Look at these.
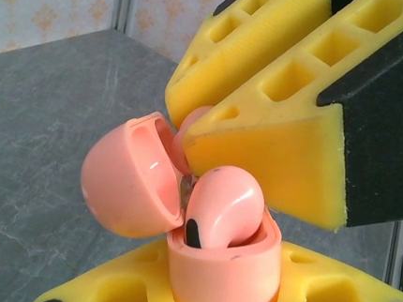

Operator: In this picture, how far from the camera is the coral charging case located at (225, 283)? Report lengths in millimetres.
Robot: roughly 61 mm
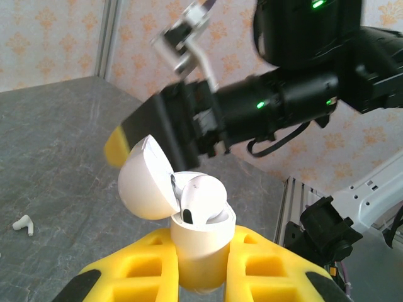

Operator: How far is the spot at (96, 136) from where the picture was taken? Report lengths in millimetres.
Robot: roughly 572 mm
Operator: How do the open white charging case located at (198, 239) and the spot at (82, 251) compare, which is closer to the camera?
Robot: the open white charging case located at (198, 239)
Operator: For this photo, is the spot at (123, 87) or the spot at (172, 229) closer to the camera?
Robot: the spot at (172, 229)
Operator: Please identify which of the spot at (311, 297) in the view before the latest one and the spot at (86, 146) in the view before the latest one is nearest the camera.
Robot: the spot at (311, 297) in the view before the latest one
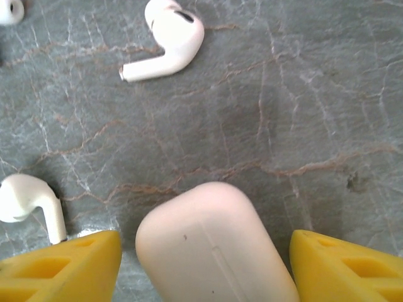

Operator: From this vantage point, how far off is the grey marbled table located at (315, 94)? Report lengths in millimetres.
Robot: roughly 85 mm
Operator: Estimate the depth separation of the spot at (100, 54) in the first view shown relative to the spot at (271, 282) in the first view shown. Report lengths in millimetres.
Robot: roughly 680 mm
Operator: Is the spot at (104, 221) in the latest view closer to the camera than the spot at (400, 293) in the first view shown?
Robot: no
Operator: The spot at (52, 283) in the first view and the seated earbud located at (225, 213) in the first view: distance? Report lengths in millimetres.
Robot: roughly 355 mm
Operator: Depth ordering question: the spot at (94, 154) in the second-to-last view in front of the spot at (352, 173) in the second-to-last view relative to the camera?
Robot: yes
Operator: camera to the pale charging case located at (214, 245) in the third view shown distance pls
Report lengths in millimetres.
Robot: roughly 76 mm
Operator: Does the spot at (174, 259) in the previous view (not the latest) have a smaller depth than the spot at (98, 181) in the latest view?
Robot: yes
